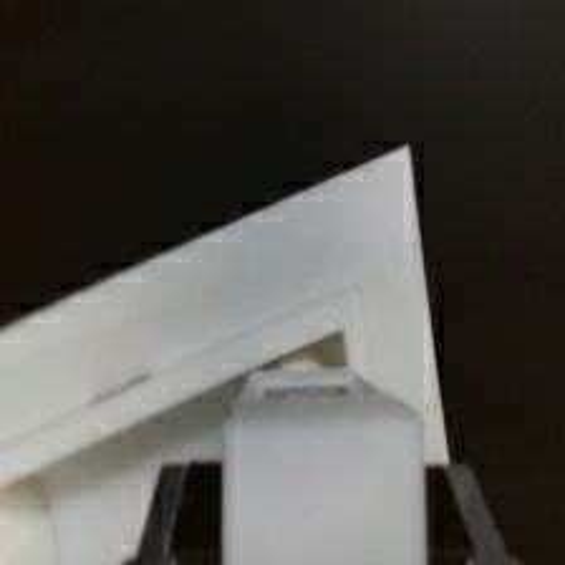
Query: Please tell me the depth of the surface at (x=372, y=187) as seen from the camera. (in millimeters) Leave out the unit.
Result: 124
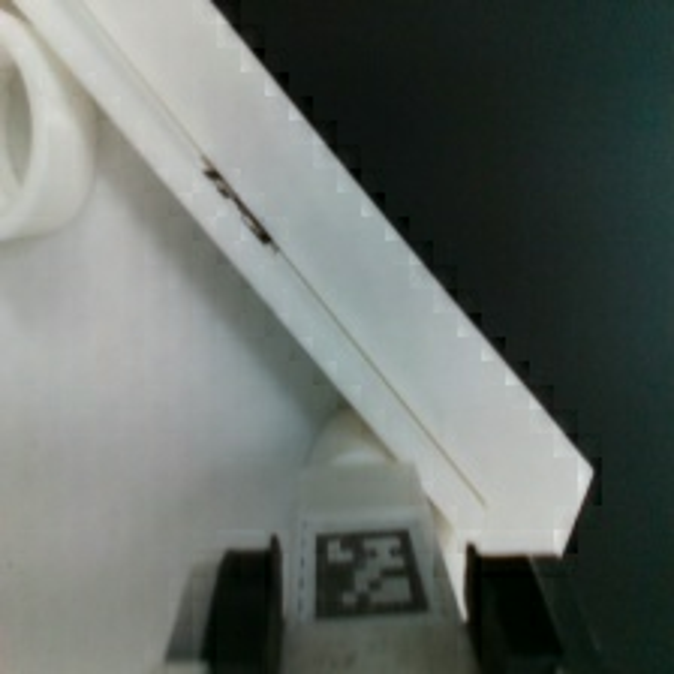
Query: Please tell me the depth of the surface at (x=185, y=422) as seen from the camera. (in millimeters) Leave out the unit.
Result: 159
